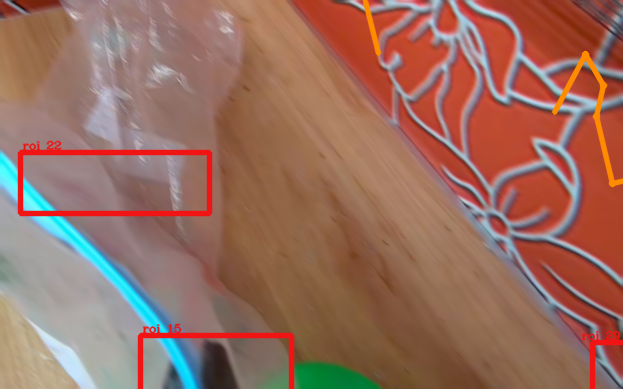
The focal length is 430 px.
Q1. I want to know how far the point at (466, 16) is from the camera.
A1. 19.6 inches

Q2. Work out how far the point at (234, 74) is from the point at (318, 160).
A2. 5.5 inches

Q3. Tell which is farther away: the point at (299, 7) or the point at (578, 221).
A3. the point at (299, 7)

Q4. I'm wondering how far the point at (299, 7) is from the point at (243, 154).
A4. 11.7 inches

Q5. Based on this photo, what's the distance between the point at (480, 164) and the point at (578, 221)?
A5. 3.9 inches

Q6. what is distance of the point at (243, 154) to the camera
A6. 19.0 inches

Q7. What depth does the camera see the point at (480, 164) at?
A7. 21.9 inches

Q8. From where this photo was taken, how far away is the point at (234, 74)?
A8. 20.2 inches

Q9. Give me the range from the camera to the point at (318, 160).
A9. 20.4 inches

